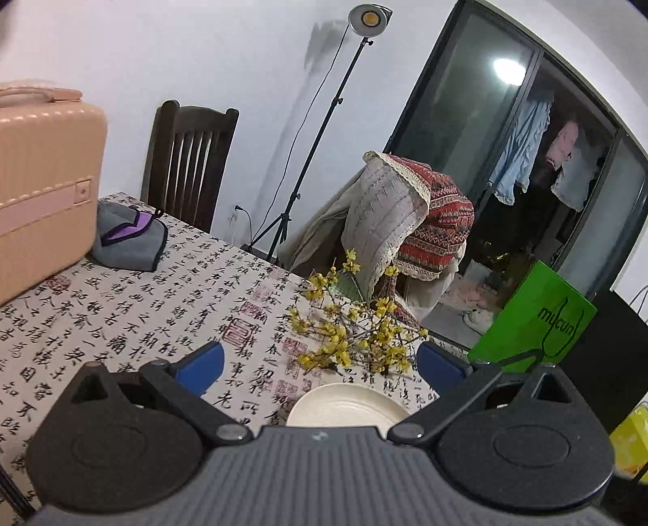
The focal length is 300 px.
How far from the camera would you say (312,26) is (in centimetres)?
113.6

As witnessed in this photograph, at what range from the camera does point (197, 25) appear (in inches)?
19.99

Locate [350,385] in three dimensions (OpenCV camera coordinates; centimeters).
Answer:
(3.8, 14.9, 37.0)

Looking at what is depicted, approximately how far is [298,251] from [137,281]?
0.86m

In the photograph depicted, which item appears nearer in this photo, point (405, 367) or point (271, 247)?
point (405, 367)

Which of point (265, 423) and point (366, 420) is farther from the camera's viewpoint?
point (366, 420)

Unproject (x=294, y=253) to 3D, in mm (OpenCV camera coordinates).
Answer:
(-109, -67, 1253)

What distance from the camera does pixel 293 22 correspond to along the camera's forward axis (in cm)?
93.3

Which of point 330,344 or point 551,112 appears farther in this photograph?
point 551,112

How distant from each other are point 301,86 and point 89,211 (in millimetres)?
1502

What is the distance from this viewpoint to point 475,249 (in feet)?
10.63

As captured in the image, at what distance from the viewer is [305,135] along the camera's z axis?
59.75 inches

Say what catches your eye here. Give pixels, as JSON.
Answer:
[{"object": "peach hard-shell suitcase", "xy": [44, 186]}]

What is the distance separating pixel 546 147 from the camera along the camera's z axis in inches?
76.02

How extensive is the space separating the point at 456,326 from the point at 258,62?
2499mm

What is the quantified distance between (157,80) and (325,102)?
1.10 metres

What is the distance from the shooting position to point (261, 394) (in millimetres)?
335

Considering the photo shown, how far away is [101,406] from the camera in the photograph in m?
0.06
